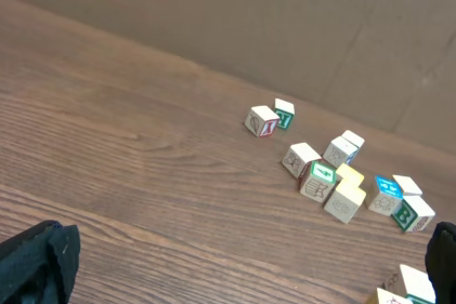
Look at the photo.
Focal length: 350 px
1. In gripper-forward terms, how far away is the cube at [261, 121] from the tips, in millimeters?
348 mm.
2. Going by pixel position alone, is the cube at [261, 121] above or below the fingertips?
Above.
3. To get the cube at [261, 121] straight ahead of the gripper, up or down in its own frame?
Down.
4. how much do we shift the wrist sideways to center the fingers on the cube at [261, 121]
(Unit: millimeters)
Right 29 mm.
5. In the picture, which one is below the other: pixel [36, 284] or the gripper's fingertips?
Pixel [36, 284].
